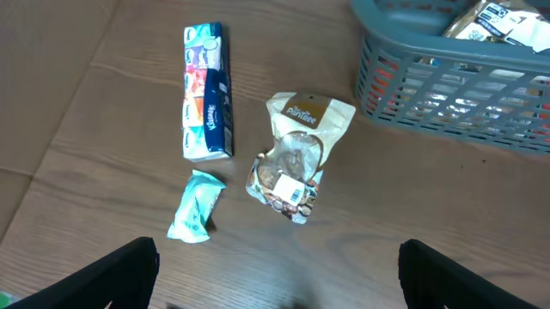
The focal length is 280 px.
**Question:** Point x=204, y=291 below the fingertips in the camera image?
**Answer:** Yes.

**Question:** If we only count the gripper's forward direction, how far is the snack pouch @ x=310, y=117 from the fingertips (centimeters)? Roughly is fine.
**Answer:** About 38 cm.

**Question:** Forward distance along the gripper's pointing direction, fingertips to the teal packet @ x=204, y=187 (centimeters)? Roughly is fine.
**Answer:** About 32 cm.

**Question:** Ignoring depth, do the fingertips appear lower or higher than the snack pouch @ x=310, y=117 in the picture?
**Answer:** Lower.

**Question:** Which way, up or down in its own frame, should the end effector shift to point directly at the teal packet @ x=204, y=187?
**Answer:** Down.

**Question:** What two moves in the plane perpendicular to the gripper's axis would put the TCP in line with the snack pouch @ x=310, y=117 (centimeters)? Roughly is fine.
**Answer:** Right 6 cm and down 8 cm.

